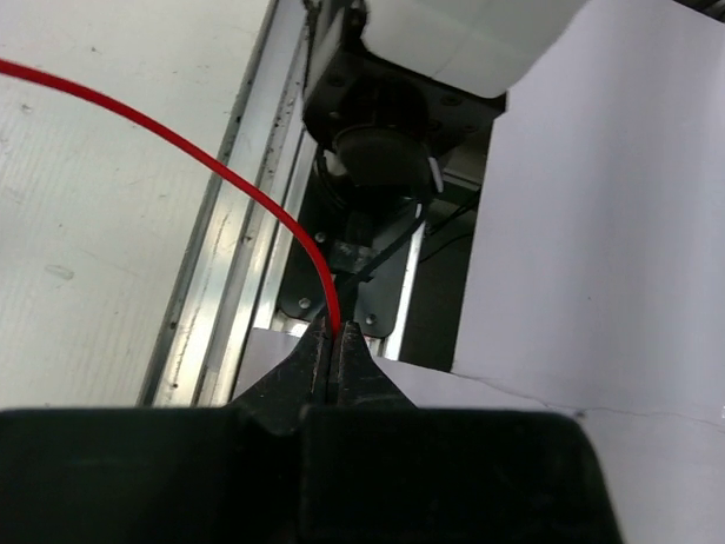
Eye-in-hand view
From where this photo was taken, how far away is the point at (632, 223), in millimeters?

The camera is separated from the point at (632, 223) by 347 mm.

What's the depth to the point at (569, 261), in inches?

From the lens, the point at (569, 261) is about 12.9 in away.

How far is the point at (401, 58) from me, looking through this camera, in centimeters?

Along the camera's viewing axis, the point at (401, 58) is 14.0 cm out.

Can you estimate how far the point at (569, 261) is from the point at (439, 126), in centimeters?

The distance from the point at (439, 126) to the point at (569, 261) is 19.7 cm.

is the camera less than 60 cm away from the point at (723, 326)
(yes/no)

Yes

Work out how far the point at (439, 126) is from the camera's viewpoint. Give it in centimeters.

The point at (439, 126) lies at roughly 17.5 cm from the camera.

